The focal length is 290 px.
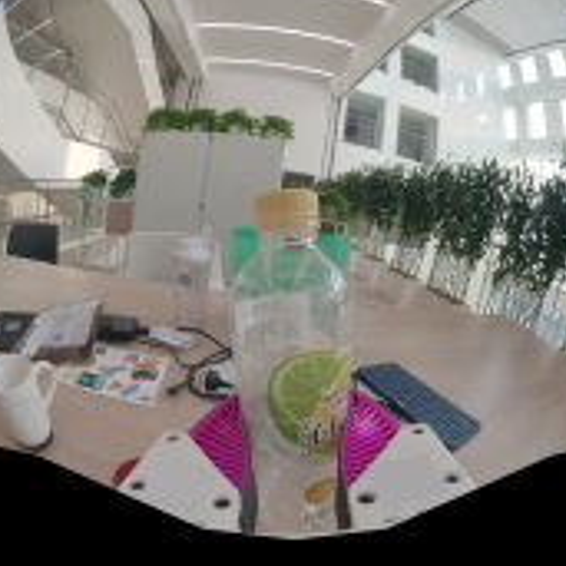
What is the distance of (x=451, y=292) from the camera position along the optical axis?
2807 mm

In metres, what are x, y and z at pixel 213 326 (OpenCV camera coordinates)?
(-0.175, 0.108, 0.709)

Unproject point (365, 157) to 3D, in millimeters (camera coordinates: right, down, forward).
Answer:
(2140, -3284, 6853)

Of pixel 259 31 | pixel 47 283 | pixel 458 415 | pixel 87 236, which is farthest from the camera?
pixel 259 31

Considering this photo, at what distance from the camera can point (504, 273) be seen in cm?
204.2

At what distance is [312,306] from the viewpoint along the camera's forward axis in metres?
0.11

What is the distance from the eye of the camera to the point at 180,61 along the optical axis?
221.60 inches

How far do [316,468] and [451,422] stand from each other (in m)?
0.43

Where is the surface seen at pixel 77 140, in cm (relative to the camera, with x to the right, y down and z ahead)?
(-372.6, -250.6, 368.2)

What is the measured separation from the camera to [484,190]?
2165mm

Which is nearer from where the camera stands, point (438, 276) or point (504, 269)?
point (504, 269)

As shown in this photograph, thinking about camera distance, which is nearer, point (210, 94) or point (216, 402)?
point (216, 402)

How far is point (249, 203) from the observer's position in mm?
2898

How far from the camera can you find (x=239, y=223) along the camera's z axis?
2.94 m

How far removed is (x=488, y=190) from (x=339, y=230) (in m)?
1.70

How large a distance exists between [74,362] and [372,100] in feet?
27.30

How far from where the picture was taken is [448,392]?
0.51 metres

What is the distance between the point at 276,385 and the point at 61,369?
517 mm

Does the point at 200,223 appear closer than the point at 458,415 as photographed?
No

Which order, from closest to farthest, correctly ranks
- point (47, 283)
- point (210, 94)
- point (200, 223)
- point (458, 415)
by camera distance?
point (458, 415)
point (47, 283)
point (200, 223)
point (210, 94)

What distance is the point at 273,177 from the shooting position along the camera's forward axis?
2.85 metres

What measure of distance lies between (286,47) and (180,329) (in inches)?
317.17

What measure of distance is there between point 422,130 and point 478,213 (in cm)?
519.4
